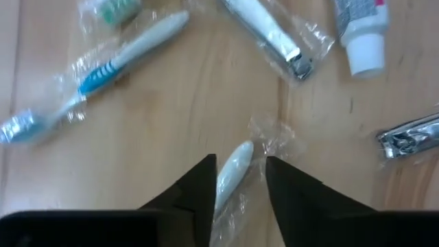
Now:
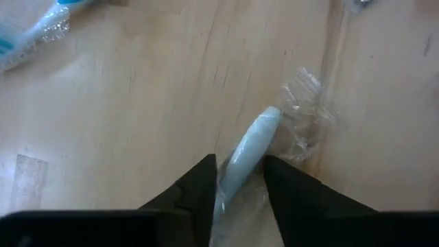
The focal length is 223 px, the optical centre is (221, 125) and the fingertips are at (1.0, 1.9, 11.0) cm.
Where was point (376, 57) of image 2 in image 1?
[316, 116]
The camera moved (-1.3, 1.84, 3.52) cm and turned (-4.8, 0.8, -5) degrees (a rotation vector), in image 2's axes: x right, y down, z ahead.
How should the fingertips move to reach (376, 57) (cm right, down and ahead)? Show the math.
Same point in image 1: (316, 116)
Lens distortion: small
Corrected for the turn = (316, 116) rotated by (4.8, -0.8, 5) degrees = (314, 106)
Shift in x = 314 - 376 = -62 px
Pixels from centre = 314 - 221 = 93 px
Depth = (focal length * move right - pixels from centre * move ahead) / shift = (223 * (-1.3) - 93 * 3.52) / (-62) = (-289.9 - 327.36) / (-62) = -617.26 / (-62) = 10.0 cm
Right of the camera = (x - centre x) * depth / focal length = (376 - 221) * 10.0 / 223 = 7.0 cm
Down from the camera = (y - centre y) * depth / focal length = (57 - 125) * 10.0 / 223 = -3.0 cm
From the fingertips = (right, down, depth) - fingertips = (7.0, -3.0, 10.0) - (1.0, 1.9, 11.0) = (6.0, -4.9, -1.0) cm
Is that point where the fingertips would close? no
